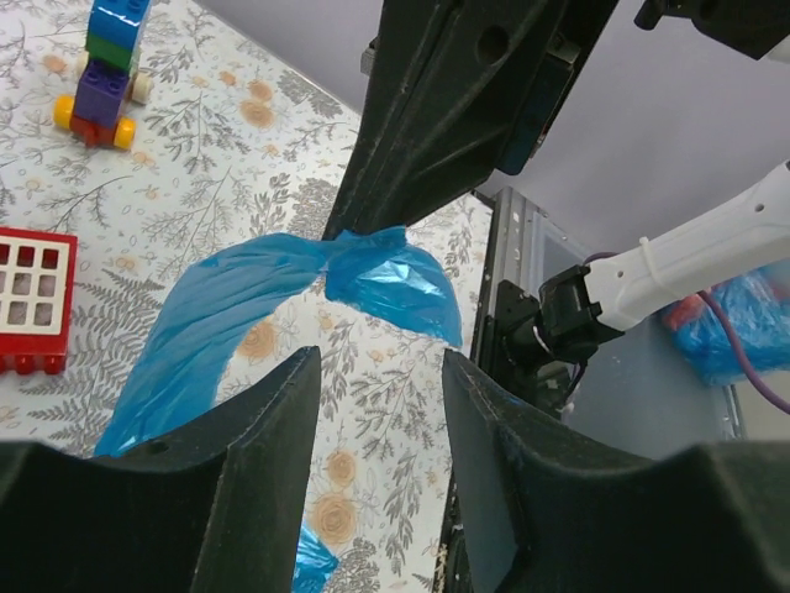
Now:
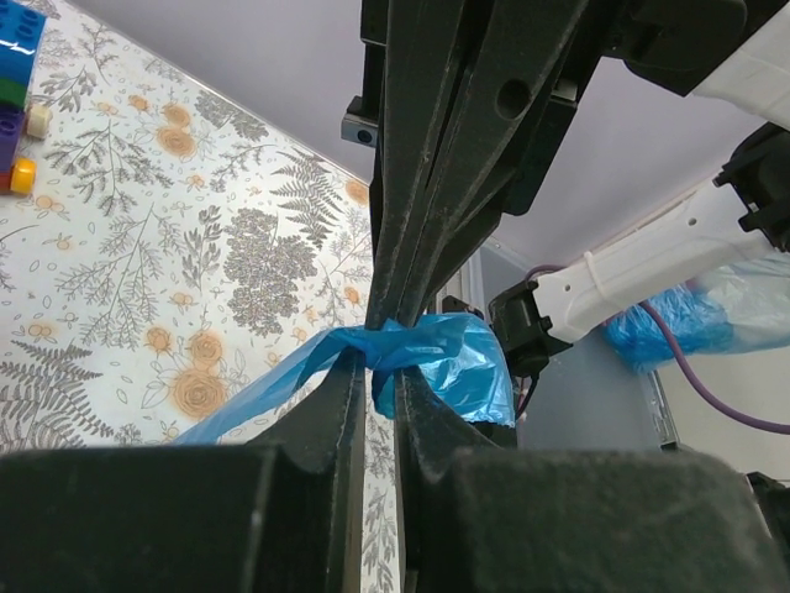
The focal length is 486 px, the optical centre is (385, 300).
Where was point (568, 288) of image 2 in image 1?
[621, 274]
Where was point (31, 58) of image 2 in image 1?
[136, 29]
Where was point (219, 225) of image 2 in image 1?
[287, 191]
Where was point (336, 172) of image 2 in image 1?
hidden
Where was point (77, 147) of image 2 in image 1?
[171, 113]
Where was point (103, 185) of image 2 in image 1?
[189, 147]
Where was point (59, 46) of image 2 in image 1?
[166, 26]
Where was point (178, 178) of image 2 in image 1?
[255, 146]
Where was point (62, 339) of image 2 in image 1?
[142, 273]
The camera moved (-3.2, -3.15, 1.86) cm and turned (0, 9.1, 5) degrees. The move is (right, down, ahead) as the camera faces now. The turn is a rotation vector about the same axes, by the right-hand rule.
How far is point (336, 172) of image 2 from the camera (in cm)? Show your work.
Same point in image 1: hidden, so can't triangulate
Depth ≈ 65.3 cm
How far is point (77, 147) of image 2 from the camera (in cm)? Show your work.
Same point in image 1: (171, 113)
Lens distortion: small
Without the rotation = (171, 113) rotated by (0, -9.1, -5) degrees = (53, 120)
Disparity in y = 120 − 147 = -27 px
Pixels from centre = 120 − 300 = -180 px
Depth = (focal length × move down − pixels from centre × move ahead) / disparity = (486 × (-3.15) − (-180) × 1.86) / (-27) = (-1530.9 − (-334.8)) / (-27) = -1196.1 / (-27) = 44.3 cm
